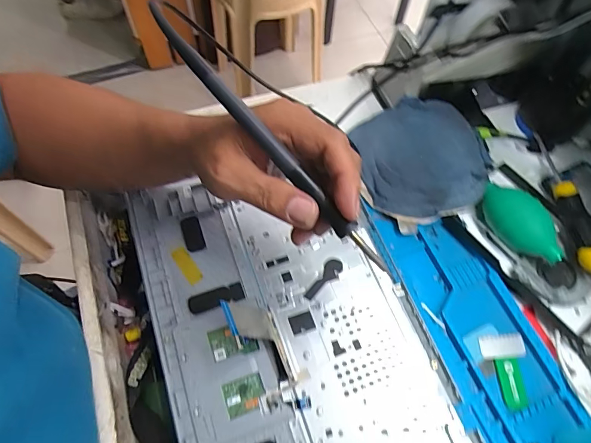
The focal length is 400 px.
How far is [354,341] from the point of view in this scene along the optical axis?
0.366 m

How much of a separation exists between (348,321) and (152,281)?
196 mm

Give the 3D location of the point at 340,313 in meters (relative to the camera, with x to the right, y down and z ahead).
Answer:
(0.044, 0.088, 0.378)

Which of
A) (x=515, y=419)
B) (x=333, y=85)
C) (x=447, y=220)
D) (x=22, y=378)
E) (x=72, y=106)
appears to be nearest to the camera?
(x=22, y=378)

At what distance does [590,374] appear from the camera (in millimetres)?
371

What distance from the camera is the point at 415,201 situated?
43.9 cm

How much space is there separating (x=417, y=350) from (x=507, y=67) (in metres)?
0.360

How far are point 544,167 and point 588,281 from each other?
0.150m

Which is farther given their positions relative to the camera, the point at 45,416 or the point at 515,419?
the point at 515,419

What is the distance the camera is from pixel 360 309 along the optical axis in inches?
14.94

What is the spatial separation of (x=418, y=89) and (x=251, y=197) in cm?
30.9

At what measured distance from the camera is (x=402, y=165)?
46.1 centimetres

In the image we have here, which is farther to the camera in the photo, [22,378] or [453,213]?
[453,213]

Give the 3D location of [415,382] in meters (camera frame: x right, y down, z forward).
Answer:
(0.106, 0.143, 0.346)

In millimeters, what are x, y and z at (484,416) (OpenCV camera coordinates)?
(170, 175, 345)

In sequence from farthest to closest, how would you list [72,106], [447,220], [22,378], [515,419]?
[447,220], [72,106], [515,419], [22,378]

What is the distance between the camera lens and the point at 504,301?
0.394 meters

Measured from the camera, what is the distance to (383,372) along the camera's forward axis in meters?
0.352

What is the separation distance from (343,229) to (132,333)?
1.055 ft

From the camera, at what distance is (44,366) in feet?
1.026

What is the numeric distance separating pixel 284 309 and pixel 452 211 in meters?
0.200

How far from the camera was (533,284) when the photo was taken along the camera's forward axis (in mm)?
390

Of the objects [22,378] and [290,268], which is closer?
[22,378]
